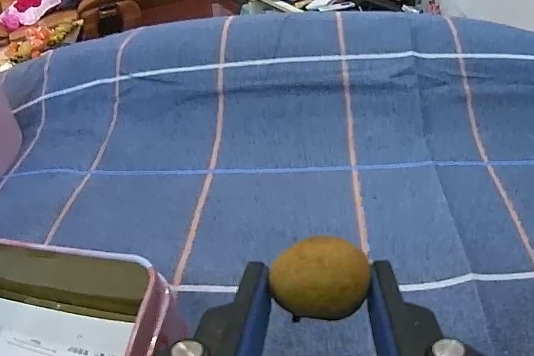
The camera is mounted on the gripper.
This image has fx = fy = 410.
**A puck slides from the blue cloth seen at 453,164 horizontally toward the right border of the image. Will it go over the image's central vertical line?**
No

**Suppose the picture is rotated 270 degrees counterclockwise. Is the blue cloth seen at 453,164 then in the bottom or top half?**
Bottom

